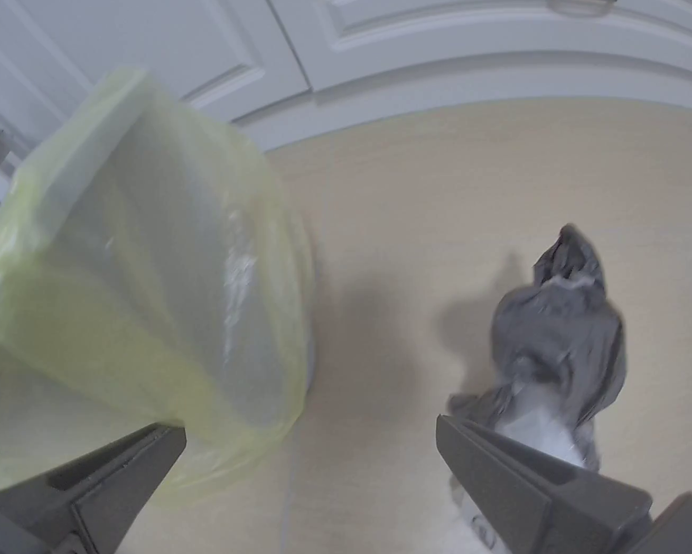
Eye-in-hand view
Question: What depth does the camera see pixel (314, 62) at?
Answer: Around 32.3 cm.

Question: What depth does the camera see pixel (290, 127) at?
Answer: Around 42.8 cm.

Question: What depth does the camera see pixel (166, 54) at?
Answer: Around 28.3 cm.

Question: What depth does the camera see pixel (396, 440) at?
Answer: Around 20.5 cm.

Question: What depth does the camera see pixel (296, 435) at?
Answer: Around 22.7 cm.

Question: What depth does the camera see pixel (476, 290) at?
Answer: Around 24.7 cm.

